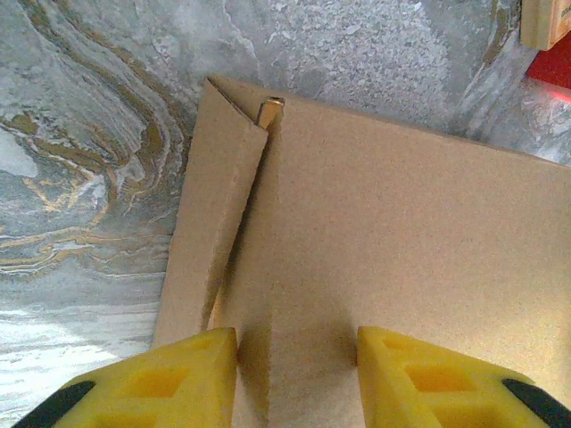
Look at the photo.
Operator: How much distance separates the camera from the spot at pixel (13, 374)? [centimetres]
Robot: Maybe 12.9 cm.
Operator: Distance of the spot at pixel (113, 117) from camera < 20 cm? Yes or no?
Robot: Yes.
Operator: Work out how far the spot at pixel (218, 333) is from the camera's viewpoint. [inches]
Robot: Its depth is about 3.3 in.
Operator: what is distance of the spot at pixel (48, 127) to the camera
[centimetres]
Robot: Roughly 9.1 cm.
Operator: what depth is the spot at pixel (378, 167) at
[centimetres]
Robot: About 9.2 cm from the camera.
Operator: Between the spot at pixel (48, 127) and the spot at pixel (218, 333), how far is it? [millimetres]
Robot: It's about 69 mm.
